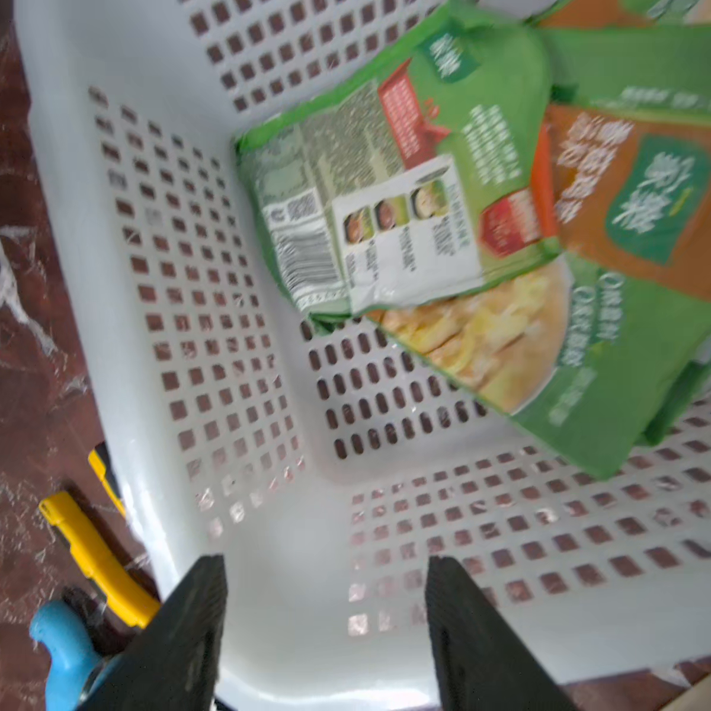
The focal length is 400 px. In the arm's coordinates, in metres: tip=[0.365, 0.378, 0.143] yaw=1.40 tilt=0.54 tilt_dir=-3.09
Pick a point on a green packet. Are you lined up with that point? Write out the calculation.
Green packet: pixel (386, 176)
Spot straight below the gripper: (355, 466)
Gap right in the picture ≈ 0.017 m
Gap up in the picture ≈ 0.137 m
Picture right, in the arm's axes = (cos(yaw), sin(yaw)) = (cos(1.40), sin(1.40)) = (0.170, 0.985)
Picture up, in the arm's axes = (-sin(yaw), cos(yaw)) = (-0.985, 0.170)
Move = gap right * picture right + gap up * picture up = 0.017 * (0.170, 0.985) + 0.137 * (-0.985, 0.170) = (-0.132, 0.040) m
Goal = tip + move = (0.365, 0.378) + (-0.132, 0.040) = (0.233, 0.418) m
Length of the move = sqrt((-0.132)^2 + 0.040^2) = 0.138 m
Lined up (within 0.02 m)? 0.138 >= 0.02, so no
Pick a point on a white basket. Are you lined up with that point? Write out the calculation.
White basket: pixel (299, 452)
Spot straight below the gripper: (355, 466)
Gap right in the picture ≈ -0.028 m
Gap up in the picture ≈ 0.008 m
Picture right, in the arm's axes = (cos(yaw), sin(yaw)) = (cos(1.40), sin(1.40)) = (0.170, 0.985)
Picture up, in the arm's axes = (-sin(yaw), cos(yaw)) = (-0.985, 0.170)
Move = gap right * picture right + gap up * picture up = -0.028 * (0.170, 0.985) + 0.008 * (-0.985, 0.170) = (-0.013, -0.026) m
Goal = tip + move = (0.365, 0.378) + (-0.013, -0.026) = (0.352, 0.352) m
Length of the move = sqrt((-0.013)^2 + (-0.026)^2) = 0.029 m
Lined up (within 0.02 m)? 0.029 >= 0.02, so no
